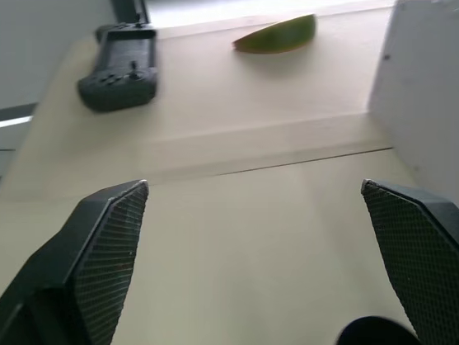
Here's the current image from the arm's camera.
Q1. Check whether the width of the green wedge is under 2 centimetres.
A1. No.

Q2. Measure longest side of the green wedge. Tell me briefly.
A2. Looks like 12.2 centimetres.

Q3. Of the two, the green wedge and the compact, which is closest to the camera? Tell me briefly.
A3. The compact, by the look of it.

